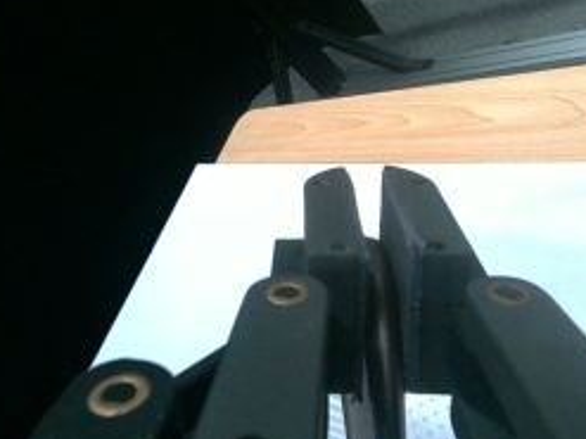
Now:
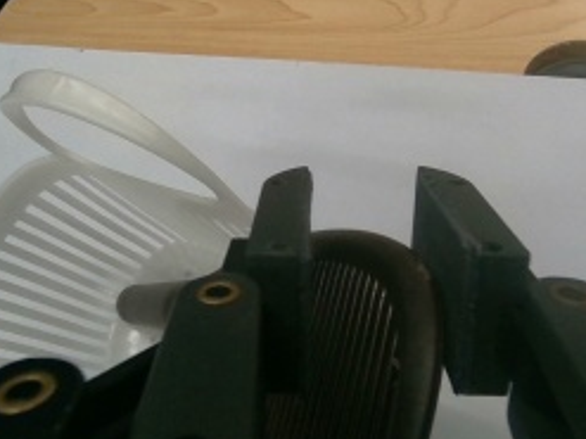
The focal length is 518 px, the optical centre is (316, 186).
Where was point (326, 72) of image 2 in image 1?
[518, 170]
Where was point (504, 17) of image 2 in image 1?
out of view
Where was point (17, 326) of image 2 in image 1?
hidden
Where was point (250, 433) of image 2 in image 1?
on the gripper
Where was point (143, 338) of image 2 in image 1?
hidden
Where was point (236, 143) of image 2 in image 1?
hidden
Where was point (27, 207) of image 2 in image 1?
hidden
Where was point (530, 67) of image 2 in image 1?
out of view
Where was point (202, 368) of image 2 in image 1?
on the gripper
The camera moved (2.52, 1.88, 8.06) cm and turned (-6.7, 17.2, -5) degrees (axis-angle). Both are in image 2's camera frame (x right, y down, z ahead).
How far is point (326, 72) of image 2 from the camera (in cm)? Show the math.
In image 1: (518, 170)
Lens distortion: small
Without the rotation = (518, 170) rotated by (6.7, -17.2, 5) degrees = (357, 122)
Disparity in y = 122 − 72 = 50 px
Pixels from centre = 122 − 186 = -64 px
Depth = (focal length × move down − pixels from centre × move ahead) / disparity = (518 × 1.88 − (-64) × 8.06) / 50 = (973.84 − (-515.84)) / 50 = 1489.68 / 50 = 29.8 cm
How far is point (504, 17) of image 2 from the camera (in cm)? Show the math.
In image 1: out of view, so can't triangulate
Depth ≈ 29.5 cm
